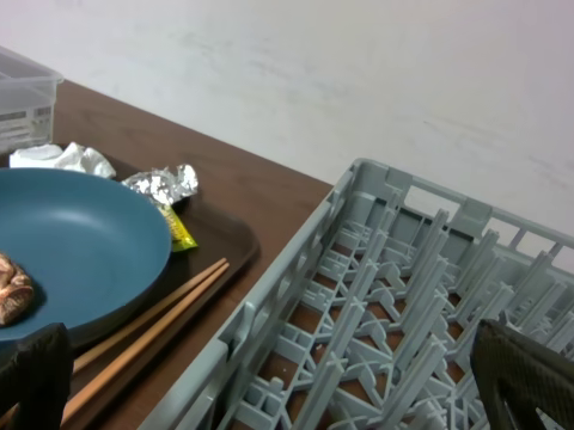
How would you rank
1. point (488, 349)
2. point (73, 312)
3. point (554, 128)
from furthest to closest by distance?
point (554, 128) > point (73, 312) > point (488, 349)

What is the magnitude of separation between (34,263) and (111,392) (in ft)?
0.466

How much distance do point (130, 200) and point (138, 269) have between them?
0.236ft

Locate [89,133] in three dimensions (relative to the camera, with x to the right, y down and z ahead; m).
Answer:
(-0.292, -0.121, 0.560)

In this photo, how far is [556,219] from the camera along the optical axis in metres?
0.548

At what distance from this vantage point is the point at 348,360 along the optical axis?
0.311 meters

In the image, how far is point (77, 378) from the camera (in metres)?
0.244

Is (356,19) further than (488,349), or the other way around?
(356,19)

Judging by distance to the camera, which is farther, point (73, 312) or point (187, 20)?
point (187, 20)

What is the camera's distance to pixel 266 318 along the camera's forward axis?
25.1 centimetres

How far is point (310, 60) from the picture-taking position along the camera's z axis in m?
0.570

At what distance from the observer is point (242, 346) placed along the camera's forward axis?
8.41 inches

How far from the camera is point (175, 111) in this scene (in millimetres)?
681

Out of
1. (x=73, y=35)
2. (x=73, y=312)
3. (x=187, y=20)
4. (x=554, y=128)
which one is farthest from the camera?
(x=73, y=35)

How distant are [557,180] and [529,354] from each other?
55.8 cm

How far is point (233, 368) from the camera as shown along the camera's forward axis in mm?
214

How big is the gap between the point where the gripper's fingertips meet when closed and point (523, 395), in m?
0.053

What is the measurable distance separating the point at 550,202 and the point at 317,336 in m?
0.422

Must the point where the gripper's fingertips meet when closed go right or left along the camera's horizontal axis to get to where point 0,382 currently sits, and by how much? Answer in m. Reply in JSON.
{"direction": "left", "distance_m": 0.048}

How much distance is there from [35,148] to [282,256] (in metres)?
0.356

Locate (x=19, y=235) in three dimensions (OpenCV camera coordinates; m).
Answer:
(-0.235, 0.018, 0.332)

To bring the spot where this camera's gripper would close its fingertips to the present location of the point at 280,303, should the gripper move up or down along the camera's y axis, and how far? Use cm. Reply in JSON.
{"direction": "down", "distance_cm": 2.9}

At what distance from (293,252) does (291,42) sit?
415mm

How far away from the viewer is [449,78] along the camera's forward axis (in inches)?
20.52

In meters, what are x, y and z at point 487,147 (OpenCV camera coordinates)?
(0.276, -0.093, 0.541)

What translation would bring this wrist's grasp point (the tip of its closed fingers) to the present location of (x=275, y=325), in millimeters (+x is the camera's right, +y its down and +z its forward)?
(-5, 47, 189)

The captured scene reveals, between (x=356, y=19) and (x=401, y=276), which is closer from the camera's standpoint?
(x=401, y=276)
